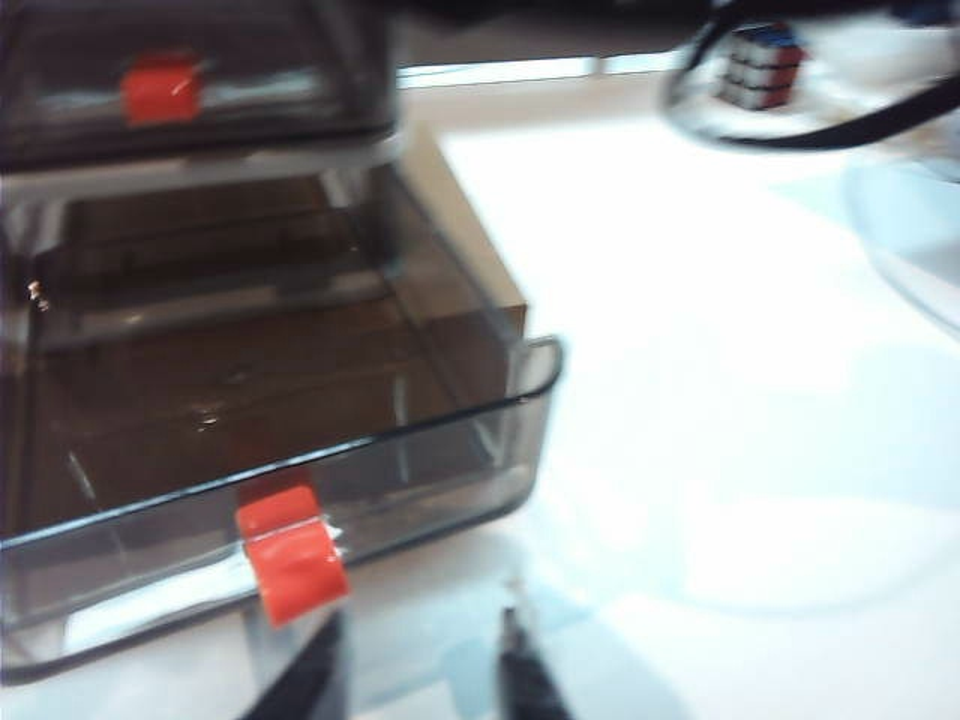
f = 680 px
viewer distance to the red-orange handle at pixel [294, 558] (centimeters):
12.6
the red-orange handle at pixel [294, 558] offset from gripper (L/R) (centimeters):
left 2.7
